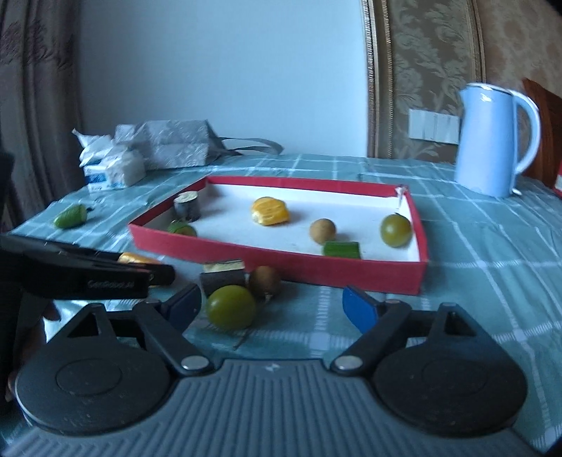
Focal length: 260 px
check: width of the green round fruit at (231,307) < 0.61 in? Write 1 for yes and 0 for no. 0
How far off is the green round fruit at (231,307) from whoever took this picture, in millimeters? about 170 mm
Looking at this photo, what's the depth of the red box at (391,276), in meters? about 0.193 m
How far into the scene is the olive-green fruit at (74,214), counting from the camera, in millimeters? about 354 mm
